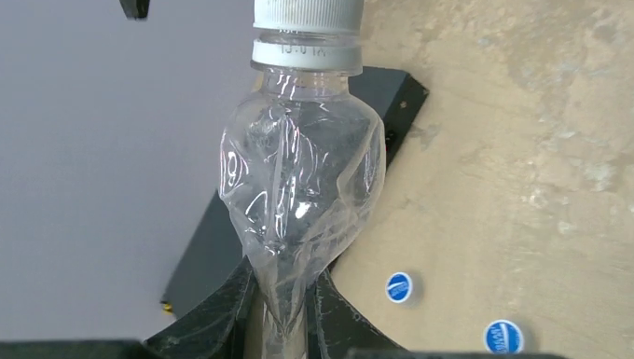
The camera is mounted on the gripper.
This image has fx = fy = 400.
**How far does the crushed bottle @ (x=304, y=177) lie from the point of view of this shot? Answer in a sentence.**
Measured from the camera, the crushed bottle @ (x=304, y=177) is 10.8 cm away.

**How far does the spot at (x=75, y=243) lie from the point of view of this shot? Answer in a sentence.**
Measured from the camera, the spot at (x=75, y=243) is 61.6 cm away.

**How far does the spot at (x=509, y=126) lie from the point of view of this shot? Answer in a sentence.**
Measured from the camera, the spot at (x=509, y=126) is 37.0 cm away.

